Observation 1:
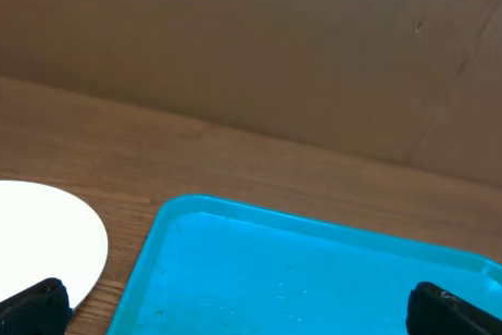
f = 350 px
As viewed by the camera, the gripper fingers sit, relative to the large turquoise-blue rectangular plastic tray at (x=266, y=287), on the left.
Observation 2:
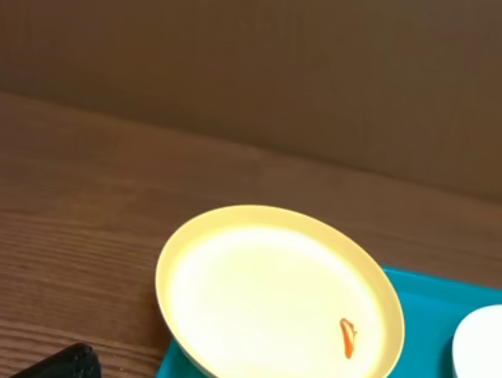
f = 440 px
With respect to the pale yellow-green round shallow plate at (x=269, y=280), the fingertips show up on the right side of the frame.
